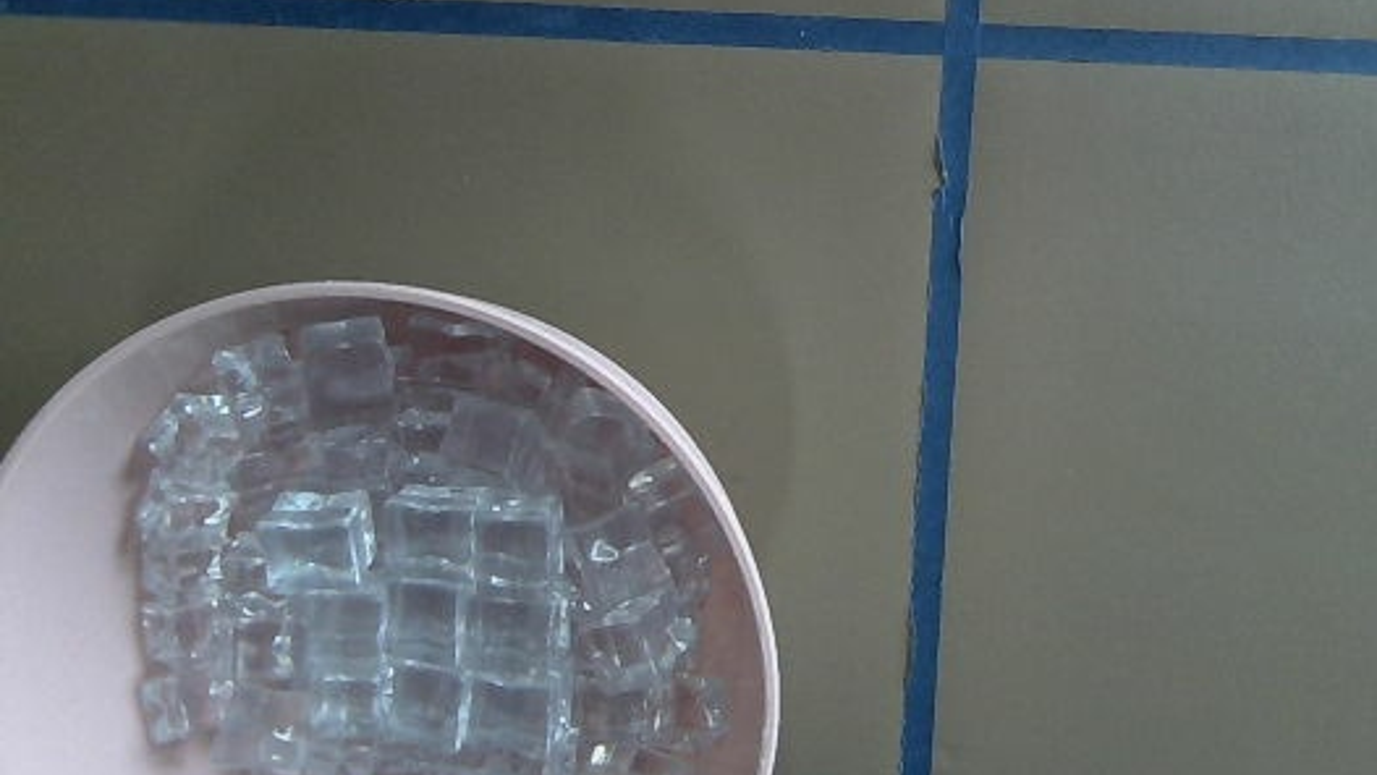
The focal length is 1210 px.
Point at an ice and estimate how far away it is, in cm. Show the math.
Location: (318, 535)
Edges: (260, 544), (370, 540)
Size in the image = √((370 − 260)² + (544 − 540)²) = 110 px
True size ≈ 3.2 cm
Distance = focal length × true size / size in the image = 1210 × 3.2 / 110 = 35.2 cm
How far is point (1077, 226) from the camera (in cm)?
37.3
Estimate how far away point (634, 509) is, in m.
0.333
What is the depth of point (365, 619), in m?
0.337
